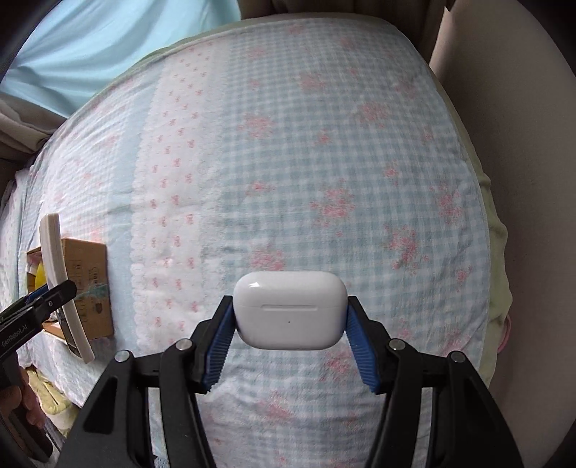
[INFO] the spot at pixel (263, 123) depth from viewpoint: 0.254 metres
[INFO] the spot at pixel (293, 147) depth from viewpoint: 0.242 metres
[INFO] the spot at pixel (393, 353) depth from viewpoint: 0.068 metres
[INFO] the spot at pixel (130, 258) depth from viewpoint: 0.286 metres
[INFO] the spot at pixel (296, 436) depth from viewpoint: 0.210 metres
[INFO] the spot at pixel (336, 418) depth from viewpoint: 0.207 metres
